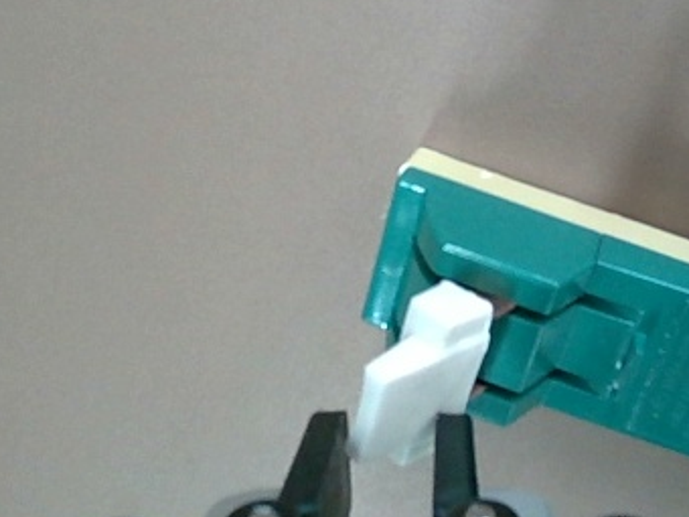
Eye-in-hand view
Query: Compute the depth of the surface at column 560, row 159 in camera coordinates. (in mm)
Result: 198 mm
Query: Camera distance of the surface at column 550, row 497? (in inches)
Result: 9.4 in
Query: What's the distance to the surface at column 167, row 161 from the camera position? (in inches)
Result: 9.5 in
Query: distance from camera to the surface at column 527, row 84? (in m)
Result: 0.193 m
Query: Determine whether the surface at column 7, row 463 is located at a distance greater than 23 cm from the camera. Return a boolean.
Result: True
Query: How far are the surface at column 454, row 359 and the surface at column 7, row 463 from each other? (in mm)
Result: 227 mm
